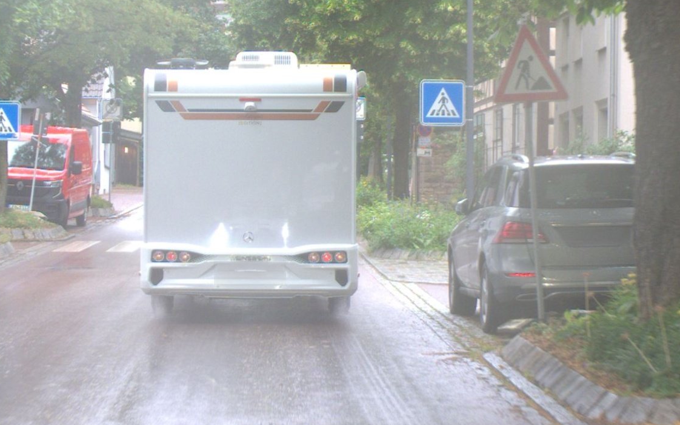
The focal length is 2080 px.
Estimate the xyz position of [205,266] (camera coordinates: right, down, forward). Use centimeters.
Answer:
(-135, 54, 2087)

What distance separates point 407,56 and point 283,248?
1032 inches

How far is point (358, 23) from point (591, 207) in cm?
2885

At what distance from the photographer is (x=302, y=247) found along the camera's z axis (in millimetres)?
20958

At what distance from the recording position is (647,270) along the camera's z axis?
19.5 m

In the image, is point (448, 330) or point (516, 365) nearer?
point (516, 365)

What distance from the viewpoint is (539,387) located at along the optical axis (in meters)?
15.2

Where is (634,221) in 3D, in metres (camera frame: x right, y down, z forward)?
(2.77, 0.09, 19.63)

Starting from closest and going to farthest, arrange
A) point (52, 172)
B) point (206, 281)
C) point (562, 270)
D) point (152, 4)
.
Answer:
point (562, 270)
point (206, 281)
point (152, 4)
point (52, 172)

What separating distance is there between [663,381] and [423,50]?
1309 inches

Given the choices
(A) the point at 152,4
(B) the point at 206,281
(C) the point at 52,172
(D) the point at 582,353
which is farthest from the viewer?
(C) the point at 52,172

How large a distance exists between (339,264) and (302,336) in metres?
0.81

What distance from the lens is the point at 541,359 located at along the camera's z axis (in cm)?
1665

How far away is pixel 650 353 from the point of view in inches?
549

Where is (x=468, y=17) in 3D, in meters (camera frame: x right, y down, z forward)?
(2.85, -4.28, 46.09)

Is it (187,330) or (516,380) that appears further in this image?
(187,330)

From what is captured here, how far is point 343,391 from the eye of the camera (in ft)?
68.6

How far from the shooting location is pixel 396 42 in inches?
1820

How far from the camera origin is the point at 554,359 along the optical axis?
16.0 meters

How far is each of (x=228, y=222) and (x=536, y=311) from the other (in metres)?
3.23

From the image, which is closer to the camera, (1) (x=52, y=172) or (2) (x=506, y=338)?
(2) (x=506, y=338)

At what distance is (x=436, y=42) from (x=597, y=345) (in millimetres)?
30342

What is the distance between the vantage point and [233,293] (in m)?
20.9
